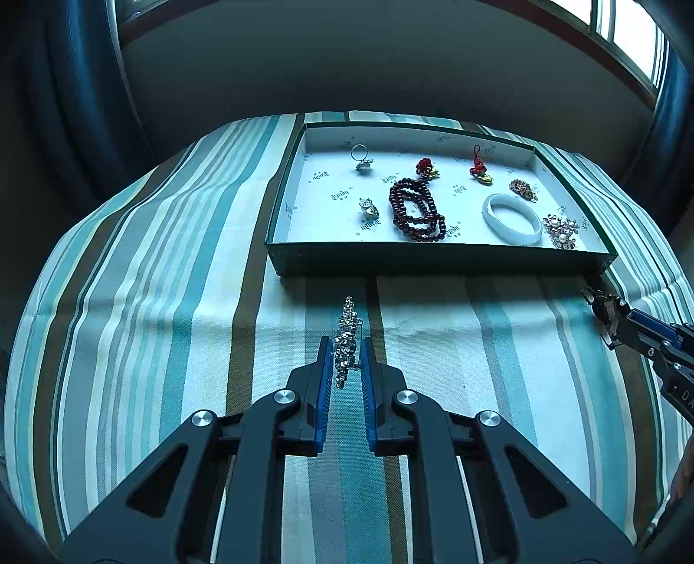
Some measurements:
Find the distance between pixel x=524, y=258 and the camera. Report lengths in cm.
17.2 centimetres
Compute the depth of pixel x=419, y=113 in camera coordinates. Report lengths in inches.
24.6 inches
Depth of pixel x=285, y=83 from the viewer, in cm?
54.7 centimetres
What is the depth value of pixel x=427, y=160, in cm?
26.1 centimetres
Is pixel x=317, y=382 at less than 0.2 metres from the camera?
Yes
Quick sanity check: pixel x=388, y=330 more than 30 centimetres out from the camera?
No
